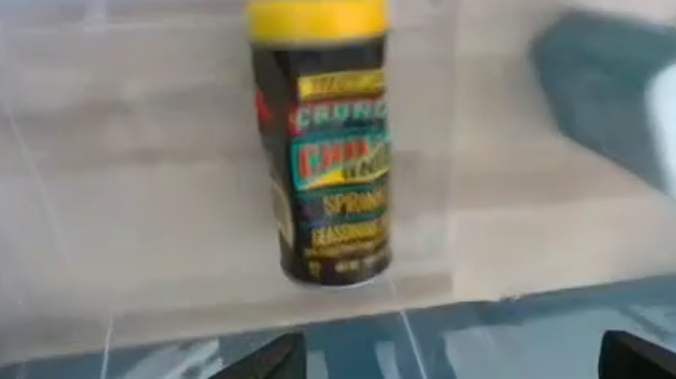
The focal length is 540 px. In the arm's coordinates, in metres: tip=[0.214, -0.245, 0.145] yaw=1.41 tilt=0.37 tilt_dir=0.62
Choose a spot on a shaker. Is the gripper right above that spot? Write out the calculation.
Shaker: at (322, 137)
Spot straight below the gripper: (354, 150)
Gap right in the picture ≈ -0.011 m
Gap up in the picture ≈ 0.006 m
Picture right, in the arm's axes = (cos(yaw), sin(yaw)) = (cos(1.41), sin(1.41)) = (0.160, 0.987)
Picture up, in the arm's axes = (-sin(yaw), cos(yaw)) = (-0.987, 0.160)
Move = gap right × picture right + gap up × picture up = -0.011 × (0.160, 0.987) + 0.006 × (-0.987, 0.160) = (-0.008, -0.010) m
Target = tip + move = (0.214, -0.245) + (-0.008, -0.010) = (0.206, -0.255) m
Distance to move = √((-0.008)² + (-0.010)²) = 0.013 m
Lined up (within 0.02 m)? 0.013 < 0.02, so yes
